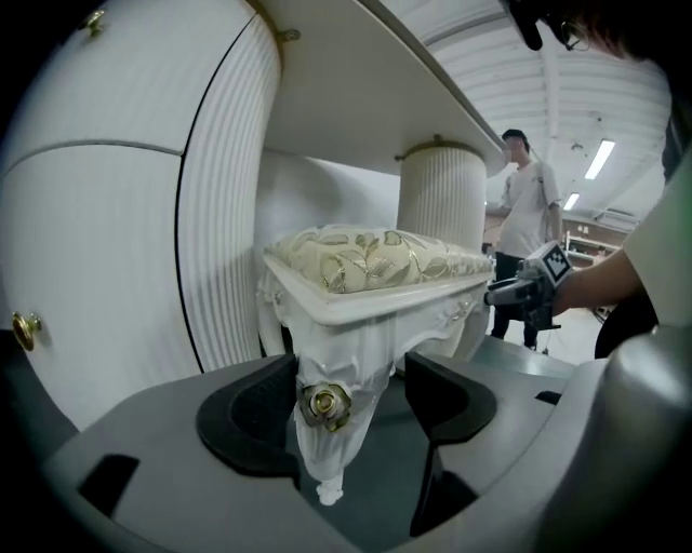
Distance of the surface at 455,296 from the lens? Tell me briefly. 15.4 centimeters.
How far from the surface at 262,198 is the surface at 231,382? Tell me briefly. They're about 48.9 centimeters apart.
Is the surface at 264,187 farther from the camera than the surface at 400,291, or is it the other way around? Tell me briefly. The surface at 264,187 is deeper.
